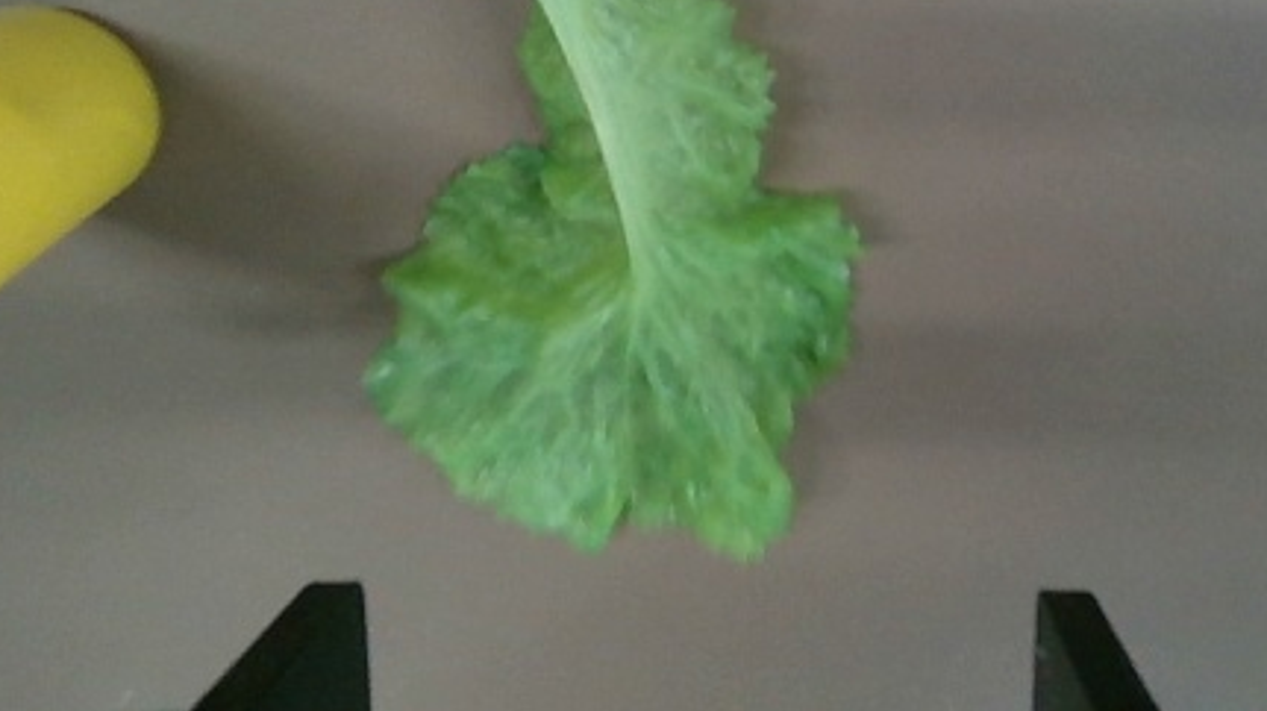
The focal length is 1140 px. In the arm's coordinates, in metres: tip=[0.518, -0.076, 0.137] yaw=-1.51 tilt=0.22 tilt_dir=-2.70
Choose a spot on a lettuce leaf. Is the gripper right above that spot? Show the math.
Lettuce leaf: pixel (624, 312)
Spot straight below the gripper: (695, 307)
Error right in the image: about -0.017 m
Error up in the image: about 0.000 m
Image right, in the arm's axes = (cos(yaw), sin(yaw)) = (cos(-1.51), sin(-1.51)) = (0.061, -0.998)
Image up, in the arm's axes = (-sin(yaw), cos(yaw)) = (0.998, 0.061)
Move = error right * image right + error up * image up = -0.017 * (0.061, -0.998) + 0.000 * (0.998, 0.061) = (-0.001, 0.017) m
Target = tip + move = (0.518, -0.076) + (-0.001, 0.017) = (0.517, -0.059) m
Length of the move = sqrt((-0.001)^2 + 0.017^2) = 0.017 m
Lined up (within 0.02 m)? 0.017 < 0.02, so yes
